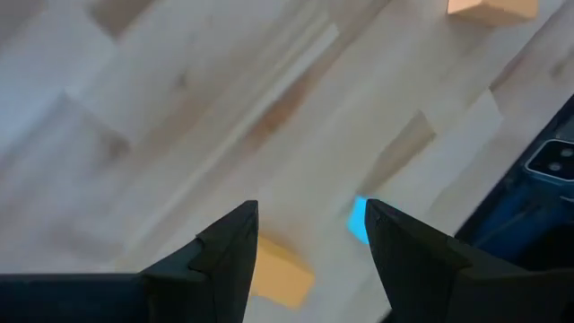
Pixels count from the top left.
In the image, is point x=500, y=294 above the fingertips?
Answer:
No.
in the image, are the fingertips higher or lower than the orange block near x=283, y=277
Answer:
Higher.
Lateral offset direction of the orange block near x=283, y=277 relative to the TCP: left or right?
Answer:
Left.
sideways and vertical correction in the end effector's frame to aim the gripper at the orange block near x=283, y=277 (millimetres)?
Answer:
Left 14 millimetres and down 86 millimetres.
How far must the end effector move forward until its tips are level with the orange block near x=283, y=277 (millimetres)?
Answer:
64 millimetres.
